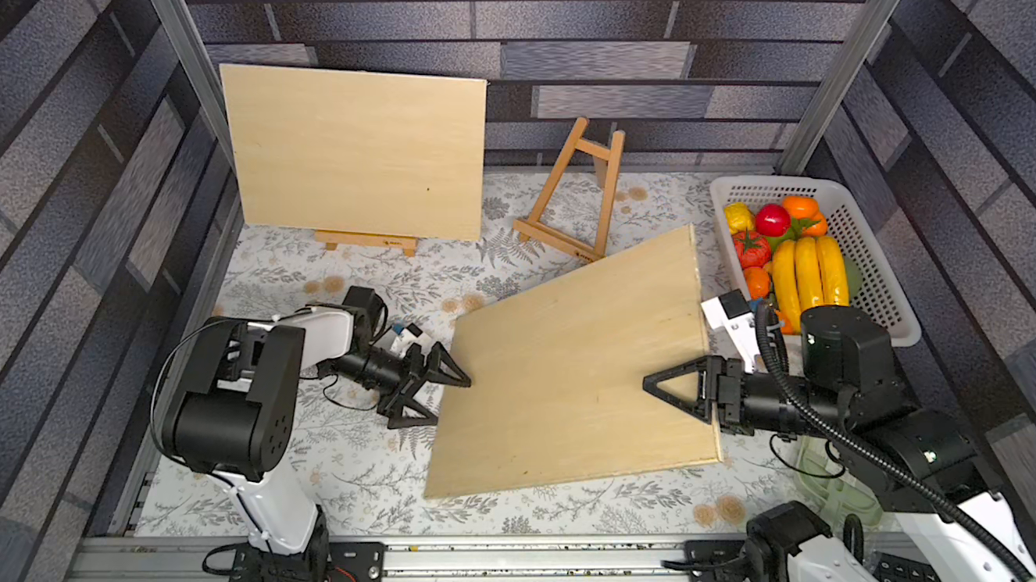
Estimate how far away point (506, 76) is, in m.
1.101
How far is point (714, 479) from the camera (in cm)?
83.6
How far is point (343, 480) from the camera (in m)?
0.837
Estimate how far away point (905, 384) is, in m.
0.929
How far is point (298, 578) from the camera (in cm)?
69.3
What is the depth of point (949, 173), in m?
0.834
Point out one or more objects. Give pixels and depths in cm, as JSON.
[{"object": "yellow toy lemon", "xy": [739, 218], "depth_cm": 105.0}, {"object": "orange toy fruit top", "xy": [805, 208], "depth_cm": 103.6}, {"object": "red toy apple", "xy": [773, 220], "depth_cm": 101.9}]
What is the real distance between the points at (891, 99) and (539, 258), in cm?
66.2
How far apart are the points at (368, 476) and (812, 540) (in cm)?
58.0
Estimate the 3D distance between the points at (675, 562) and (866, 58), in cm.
90.7
